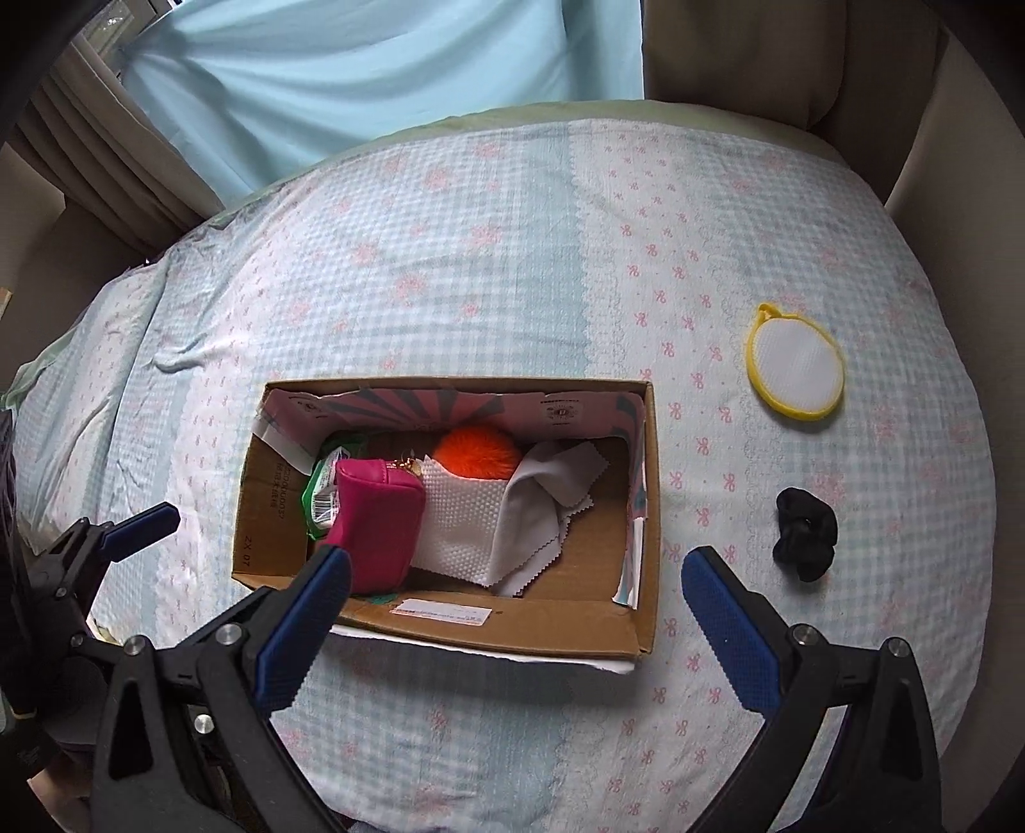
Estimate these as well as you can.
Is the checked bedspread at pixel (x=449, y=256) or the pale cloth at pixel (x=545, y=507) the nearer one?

The pale cloth.

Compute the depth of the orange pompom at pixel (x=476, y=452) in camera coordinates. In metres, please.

0.280 metres.

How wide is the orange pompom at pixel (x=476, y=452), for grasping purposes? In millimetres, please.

42 millimetres.

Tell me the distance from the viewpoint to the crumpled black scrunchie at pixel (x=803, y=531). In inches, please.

9.3 inches.

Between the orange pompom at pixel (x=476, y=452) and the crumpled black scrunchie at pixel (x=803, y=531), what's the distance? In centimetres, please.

26.1 centimetres.

